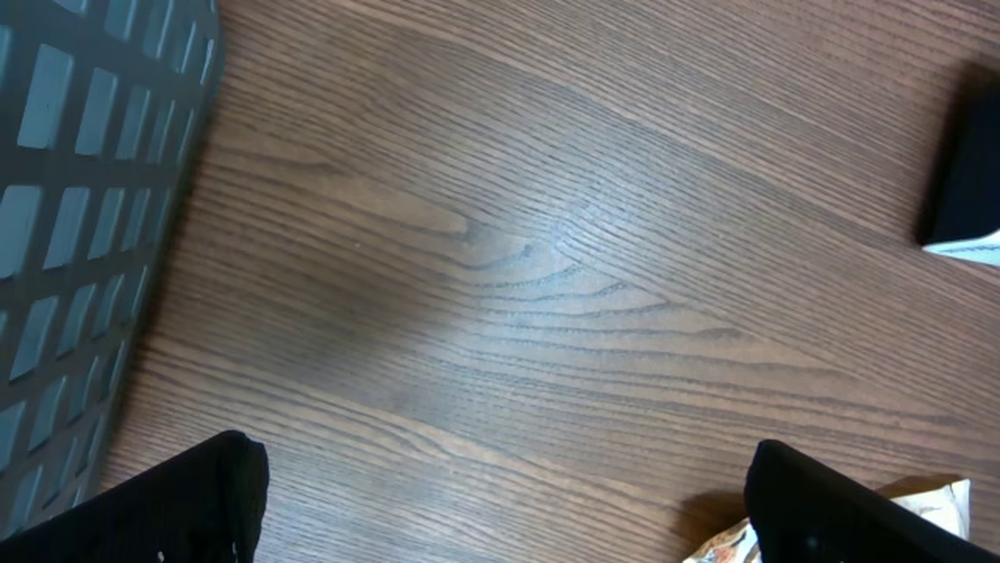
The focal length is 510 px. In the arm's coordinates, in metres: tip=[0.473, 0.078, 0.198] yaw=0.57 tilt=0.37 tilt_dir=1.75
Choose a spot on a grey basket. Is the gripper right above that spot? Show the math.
Grey basket: pixel (110, 61)
Where the gripper would land: (447, 301)
Error right in the image ≈ -0.106 m
Error up in the image ≈ 0.090 m
Image right, in the arm's axes = (cos(yaw), sin(yaw)) = (cos(0.57), sin(0.57)) = (0.842, 0.540)
Image up, in the arm's axes = (-sin(yaw), cos(yaw)) = (-0.540, 0.842)
Move = error right × image right + error up × image up = -0.106 × (0.842, 0.540) + 0.090 × (-0.540, 0.842) = (-0.138, 0.019) m
Target = tip + move = (0.473, 0.078) + (-0.138, 0.019) = (0.335, 0.097) m
Length of the move = √((-0.138)² + 0.019²) = 0.139 m
Lined up (within 0.02 m)? 0.139 ≥ 0.02, so no
